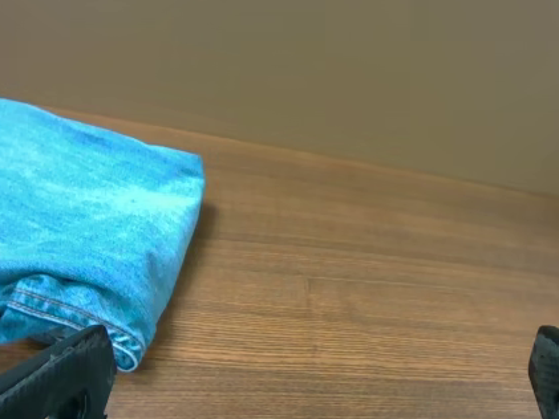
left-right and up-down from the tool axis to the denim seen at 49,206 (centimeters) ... 20 to the left; 7 down
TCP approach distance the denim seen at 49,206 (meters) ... 0.20
